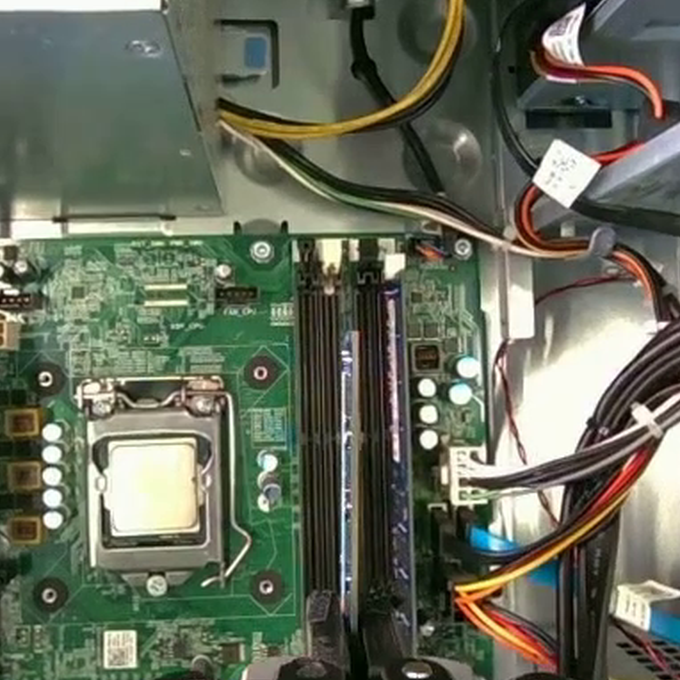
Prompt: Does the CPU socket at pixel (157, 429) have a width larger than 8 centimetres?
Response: no

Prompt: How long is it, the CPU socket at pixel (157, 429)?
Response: 0.067 metres

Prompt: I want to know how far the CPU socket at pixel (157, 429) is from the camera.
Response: 0.243 metres

